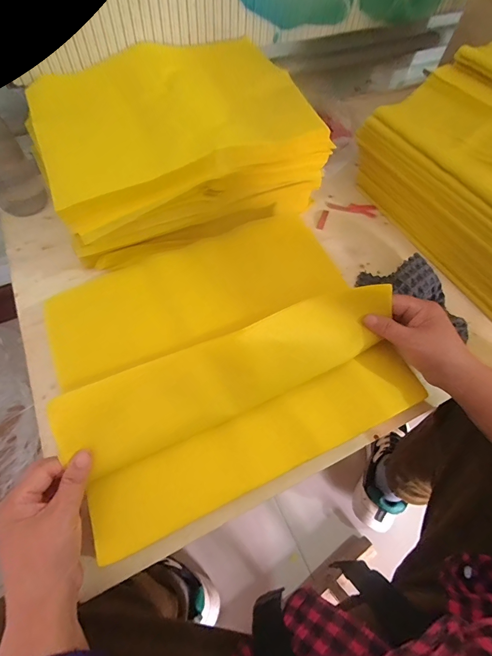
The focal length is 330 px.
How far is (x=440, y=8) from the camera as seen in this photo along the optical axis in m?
0.693

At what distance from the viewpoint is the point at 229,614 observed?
61.0cm

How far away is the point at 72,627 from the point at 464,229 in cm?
56.8

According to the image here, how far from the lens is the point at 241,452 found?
1.085ft

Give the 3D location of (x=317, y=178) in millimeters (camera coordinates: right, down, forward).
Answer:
(107, -223, 489)

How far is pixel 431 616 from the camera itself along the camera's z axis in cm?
28.2

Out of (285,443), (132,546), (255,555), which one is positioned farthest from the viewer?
(255,555)

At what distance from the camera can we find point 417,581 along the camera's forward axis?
352 millimetres

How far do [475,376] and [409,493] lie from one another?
338 millimetres

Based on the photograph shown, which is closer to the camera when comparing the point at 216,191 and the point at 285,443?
the point at 285,443

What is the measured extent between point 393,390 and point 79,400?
31.5cm

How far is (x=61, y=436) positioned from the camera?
0.289 metres

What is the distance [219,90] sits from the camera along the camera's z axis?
468 millimetres

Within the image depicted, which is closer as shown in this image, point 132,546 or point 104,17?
point 132,546

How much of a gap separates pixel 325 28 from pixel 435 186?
0.421 metres

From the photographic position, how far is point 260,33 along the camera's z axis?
0.565 meters

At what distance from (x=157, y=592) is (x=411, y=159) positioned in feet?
2.271

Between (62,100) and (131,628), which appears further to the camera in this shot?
(62,100)

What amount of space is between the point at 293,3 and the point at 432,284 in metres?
0.535

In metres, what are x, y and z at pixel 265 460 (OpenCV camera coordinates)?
(0.020, 0.133, 0.329)

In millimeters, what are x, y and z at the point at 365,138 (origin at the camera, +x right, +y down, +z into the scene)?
(183, -291, 505)

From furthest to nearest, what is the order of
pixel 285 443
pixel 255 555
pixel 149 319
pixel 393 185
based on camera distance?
pixel 255 555 → pixel 393 185 → pixel 149 319 → pixel 285 443

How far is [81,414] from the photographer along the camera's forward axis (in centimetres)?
29.6
